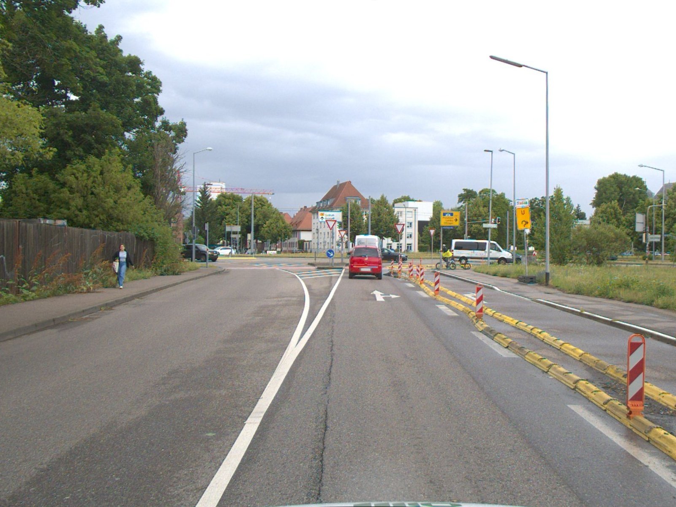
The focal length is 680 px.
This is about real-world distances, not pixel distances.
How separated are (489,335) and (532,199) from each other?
18248 mm

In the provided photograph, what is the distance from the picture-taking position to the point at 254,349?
10.4 m

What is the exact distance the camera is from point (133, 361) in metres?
9.51

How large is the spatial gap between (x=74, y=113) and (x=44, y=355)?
33.8 metres

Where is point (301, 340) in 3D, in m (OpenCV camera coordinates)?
(-0.60, 1.37, 11.30)

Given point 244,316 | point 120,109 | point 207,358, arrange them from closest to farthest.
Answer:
point 207,358
point 244,316
point 120,109

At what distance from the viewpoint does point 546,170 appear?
89.5 ft

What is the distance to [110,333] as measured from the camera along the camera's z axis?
12971 mm

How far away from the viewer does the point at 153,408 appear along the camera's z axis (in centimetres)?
662

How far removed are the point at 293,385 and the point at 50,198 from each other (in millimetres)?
34632

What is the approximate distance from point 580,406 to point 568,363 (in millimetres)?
2677

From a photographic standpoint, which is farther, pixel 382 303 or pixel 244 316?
pixel 382 303

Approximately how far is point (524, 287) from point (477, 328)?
553 inches

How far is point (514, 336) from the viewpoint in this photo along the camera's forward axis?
12029mm

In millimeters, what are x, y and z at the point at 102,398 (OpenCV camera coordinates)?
(-2452, 1442, 7267)

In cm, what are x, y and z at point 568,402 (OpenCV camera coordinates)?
(233, 144, 680)

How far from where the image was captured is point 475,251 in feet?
211

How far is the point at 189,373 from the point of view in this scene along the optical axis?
8.49 metres

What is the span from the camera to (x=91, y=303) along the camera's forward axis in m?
18.8

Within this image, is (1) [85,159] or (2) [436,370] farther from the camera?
(1) [85,159]

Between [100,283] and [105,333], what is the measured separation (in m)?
10.1

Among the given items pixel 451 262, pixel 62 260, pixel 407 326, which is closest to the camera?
pixel 407 326

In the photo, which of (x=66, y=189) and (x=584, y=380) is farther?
(x=66, y=189)
